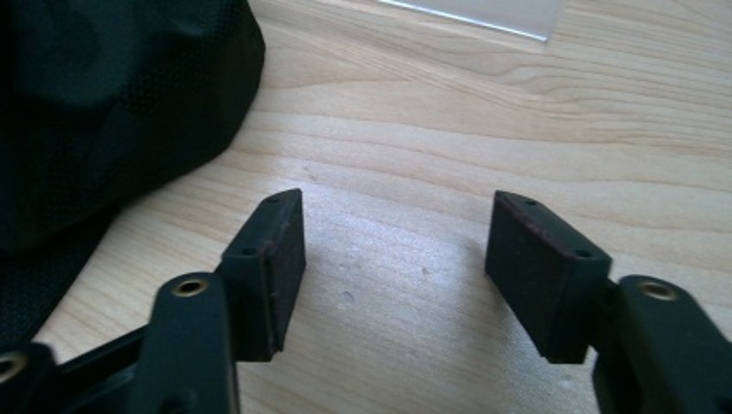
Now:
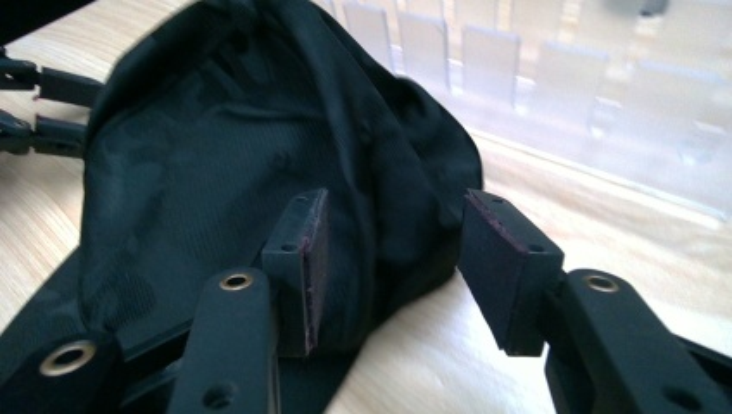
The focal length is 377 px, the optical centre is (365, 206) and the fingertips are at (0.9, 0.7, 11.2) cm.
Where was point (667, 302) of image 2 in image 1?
[492, 135]
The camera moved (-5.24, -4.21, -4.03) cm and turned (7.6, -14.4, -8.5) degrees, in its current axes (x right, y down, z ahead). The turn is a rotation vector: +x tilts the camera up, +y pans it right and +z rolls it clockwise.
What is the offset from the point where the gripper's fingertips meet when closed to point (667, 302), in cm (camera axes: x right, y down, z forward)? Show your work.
In image 1: (492, 135)
Lens distortion: small
With the camera's turn undone = (492, 135) rotated by (-7.6, 14.4, 8.5) degrees = (614, 209)
Disparity in y = 209 − 302 = -93 px
Pixels from centre = 209 − 206 = 3 px
Depth = (focal length × move down − pixels from centre × move ahead) ÷ disparity = (377 × (-4.21) − 3 × (-4.03)) ÷ (-93) = (-1587.17 − (-12.09)) ÷ (-93) = -1575.08 ÷ (-93) = 16.9 cm
Right of the camera ≈ 13.7 cm
Down from the camera ≈ 4.4 cm
Offset = (right, down, depth) − fingertips = (13.7, 4.4, 16.9) − (0.9, 0.7, 11.2) = (12.8, 3.7, 5.7) cm
Between the fingers? no
